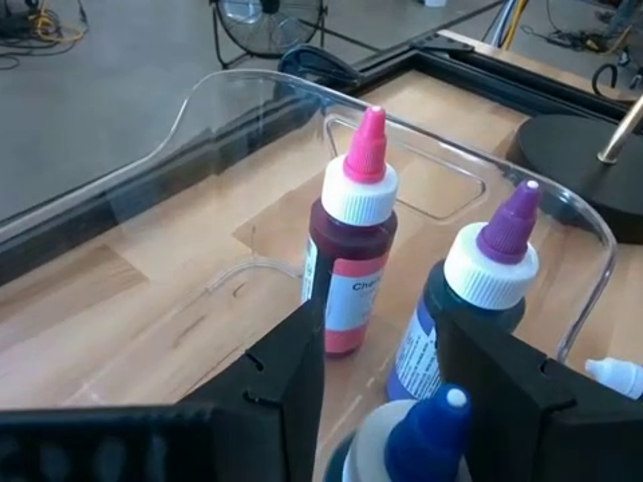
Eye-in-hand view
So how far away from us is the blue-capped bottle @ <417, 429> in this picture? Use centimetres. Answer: 8 cm.
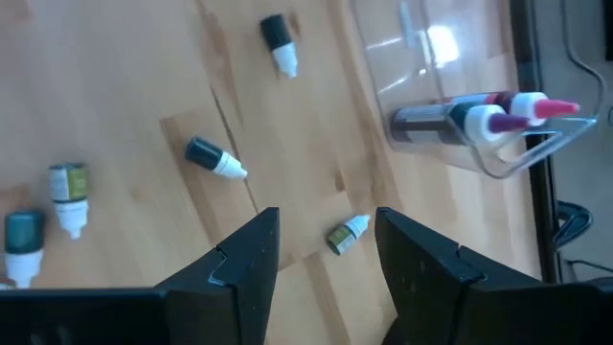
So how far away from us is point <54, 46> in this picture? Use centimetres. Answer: 20 cm.
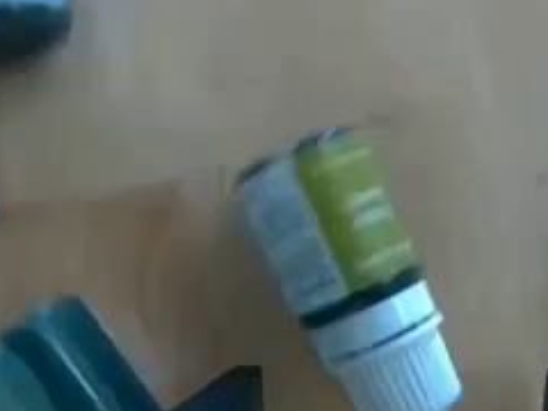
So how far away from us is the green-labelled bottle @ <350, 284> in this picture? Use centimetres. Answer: 9 cm.
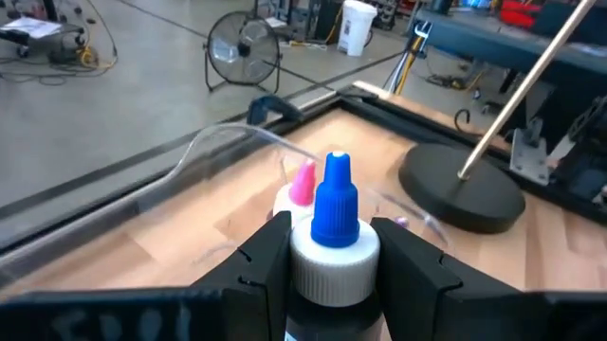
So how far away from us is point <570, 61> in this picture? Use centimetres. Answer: 56 cm.
